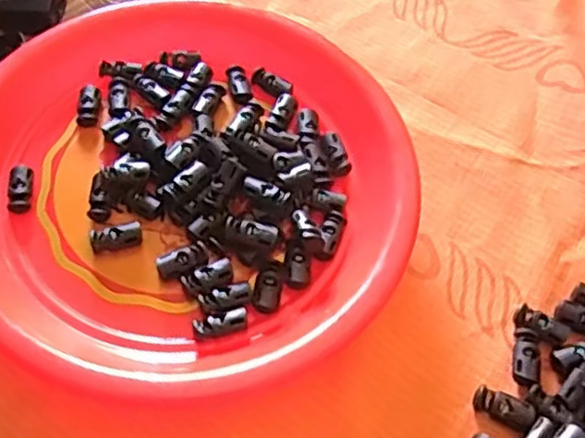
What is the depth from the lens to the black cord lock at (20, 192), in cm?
39.1
